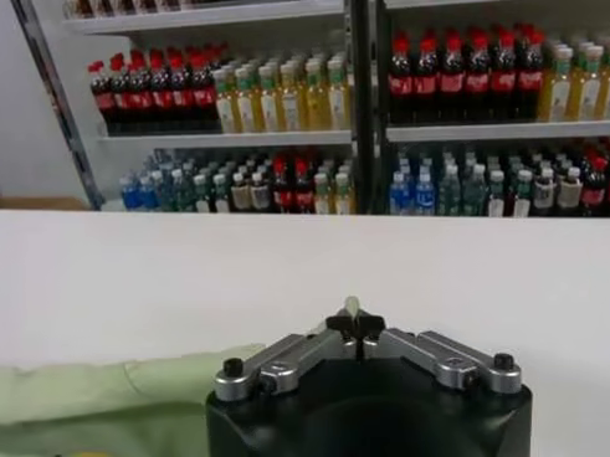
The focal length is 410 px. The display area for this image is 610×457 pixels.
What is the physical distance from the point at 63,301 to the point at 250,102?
950mm

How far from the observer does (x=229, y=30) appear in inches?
60.00

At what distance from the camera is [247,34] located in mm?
1520

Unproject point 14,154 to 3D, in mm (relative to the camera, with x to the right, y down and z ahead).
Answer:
(-1612, -411, 2457)

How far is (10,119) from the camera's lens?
7.689 ft

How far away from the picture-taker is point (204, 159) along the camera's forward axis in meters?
1.634

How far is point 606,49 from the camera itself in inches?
40.99

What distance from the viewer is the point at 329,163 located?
1.450 meters

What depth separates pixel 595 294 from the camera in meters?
0.385

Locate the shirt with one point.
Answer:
[68,395]

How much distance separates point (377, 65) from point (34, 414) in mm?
1039

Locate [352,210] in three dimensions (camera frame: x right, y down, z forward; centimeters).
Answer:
(16.1, -5.9, 136.8)

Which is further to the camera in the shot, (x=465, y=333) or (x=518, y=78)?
(x=518, y=78)

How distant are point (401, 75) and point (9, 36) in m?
1.991

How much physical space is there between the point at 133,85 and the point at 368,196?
0.839m

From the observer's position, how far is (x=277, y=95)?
4.213 feet

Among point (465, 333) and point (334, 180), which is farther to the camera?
point (334, 180)
